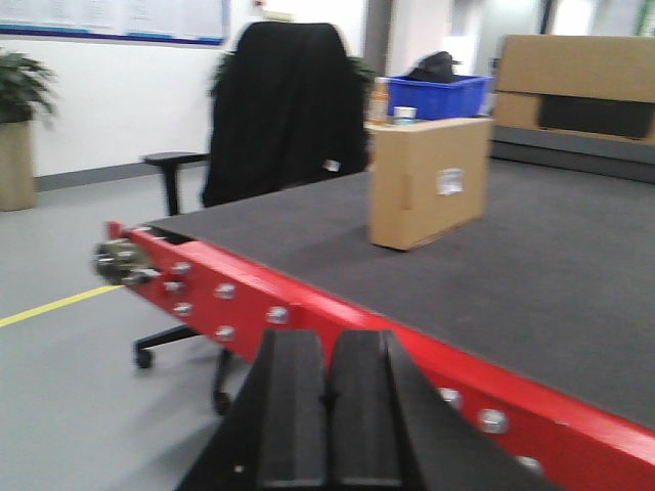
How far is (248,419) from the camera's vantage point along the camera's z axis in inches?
3.38

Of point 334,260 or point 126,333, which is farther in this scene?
point 126,333

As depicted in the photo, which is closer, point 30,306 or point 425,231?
point 425,231

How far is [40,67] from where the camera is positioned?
3114 mm

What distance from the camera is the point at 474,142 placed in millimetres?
710

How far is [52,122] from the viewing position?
336.0 centimetres

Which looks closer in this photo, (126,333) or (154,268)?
(154,268)

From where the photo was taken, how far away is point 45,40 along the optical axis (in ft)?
10.454

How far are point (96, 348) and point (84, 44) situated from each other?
2261 mm

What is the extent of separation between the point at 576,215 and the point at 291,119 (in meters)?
0.880

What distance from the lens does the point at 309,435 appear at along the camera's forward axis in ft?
0.264

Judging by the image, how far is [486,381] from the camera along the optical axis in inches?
14.82

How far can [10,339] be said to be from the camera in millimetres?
1810

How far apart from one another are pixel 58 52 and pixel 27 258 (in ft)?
4.925

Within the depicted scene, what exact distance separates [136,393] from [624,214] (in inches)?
55.46

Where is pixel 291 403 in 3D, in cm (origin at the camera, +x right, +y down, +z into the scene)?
(-0.7, 3.1, 8.8)

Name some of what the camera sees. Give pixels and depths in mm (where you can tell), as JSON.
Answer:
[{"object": "package", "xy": [430, 182], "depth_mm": 644}, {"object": "larger cardboard box", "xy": [573, 72], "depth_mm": 1256}, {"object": "blue bin", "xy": [440, 92]}]

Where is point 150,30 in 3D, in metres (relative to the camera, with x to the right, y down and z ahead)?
(-1.129, -1.258, 3.210)
